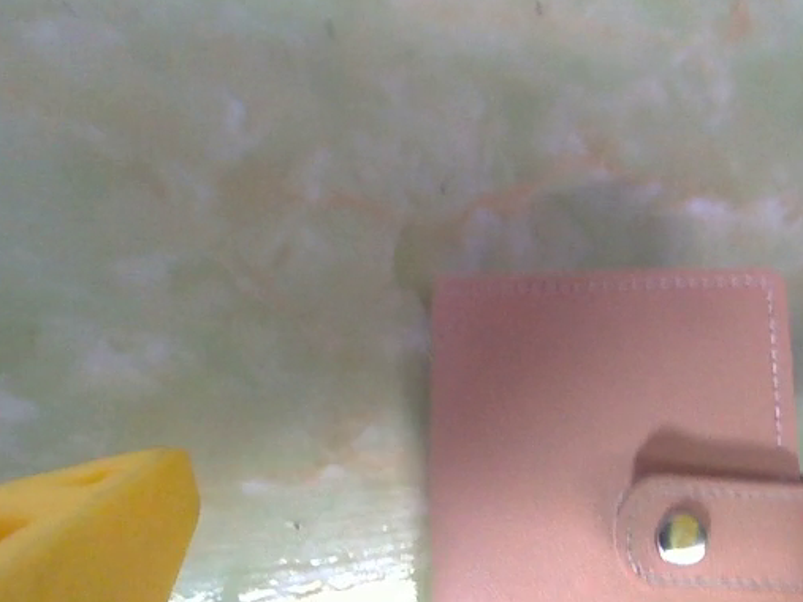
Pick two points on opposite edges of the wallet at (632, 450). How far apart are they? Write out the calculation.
Physical span ≈ 7.4 cm
Endpoints: (429, 453), (797, 448)
Apparent span = sqrt((797 - 429)^2 + (453 - 448)^2) = 368 px
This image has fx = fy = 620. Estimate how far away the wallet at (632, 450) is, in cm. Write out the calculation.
Depth = focal length * physical span / apparent span = 620 * 7.4 / 368 = 12.5 cm
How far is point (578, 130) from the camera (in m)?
0.161
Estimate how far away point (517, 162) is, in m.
0.154
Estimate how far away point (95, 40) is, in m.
0.122
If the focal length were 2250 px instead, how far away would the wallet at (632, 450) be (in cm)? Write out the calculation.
Depth = focal length * physical span / apparent span = 2250 * 7.4 / 368 = 45.2 cm
